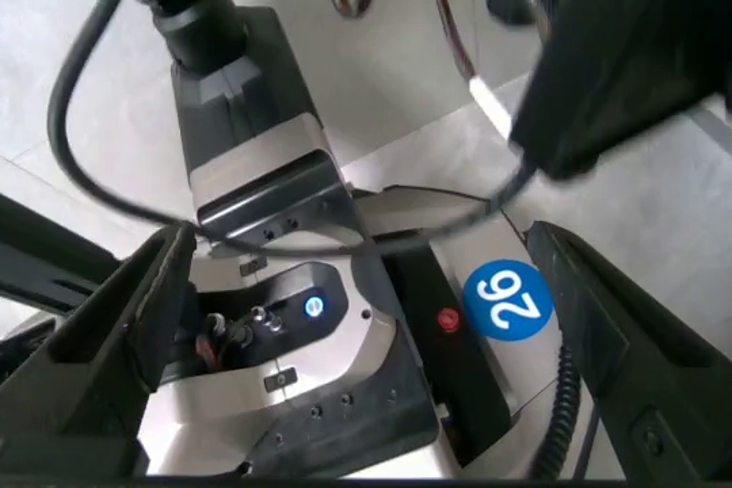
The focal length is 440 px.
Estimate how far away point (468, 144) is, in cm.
88.8
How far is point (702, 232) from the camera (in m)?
0.68
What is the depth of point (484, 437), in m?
0.48
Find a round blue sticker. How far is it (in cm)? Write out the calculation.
Position in the image: (506, 293)
Endpoints: (488, 263), (525, 337)
Apparent size = √((525 - 488)² + (337 - 263)²) = 83 px
Real size ≈ 9.5 cm
Distance from the camera = focal length · real size / apparent size = 440 · 9.5 / 83 = 50.4 cm
